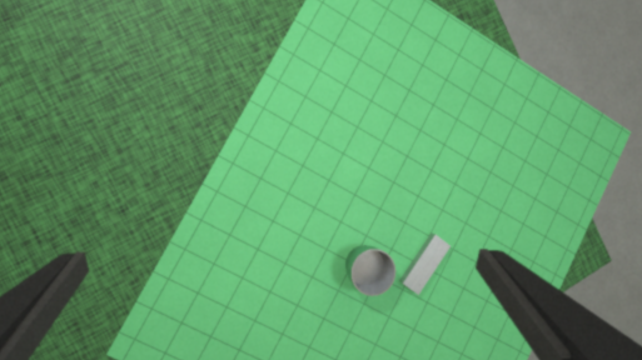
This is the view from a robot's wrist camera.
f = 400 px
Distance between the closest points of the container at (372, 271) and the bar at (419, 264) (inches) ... 1.0
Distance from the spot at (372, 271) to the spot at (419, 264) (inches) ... 2.2
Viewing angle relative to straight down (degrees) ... 15
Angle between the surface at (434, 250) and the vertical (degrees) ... 89
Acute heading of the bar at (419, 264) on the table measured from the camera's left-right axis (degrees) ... 53
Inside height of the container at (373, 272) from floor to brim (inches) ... 1.0
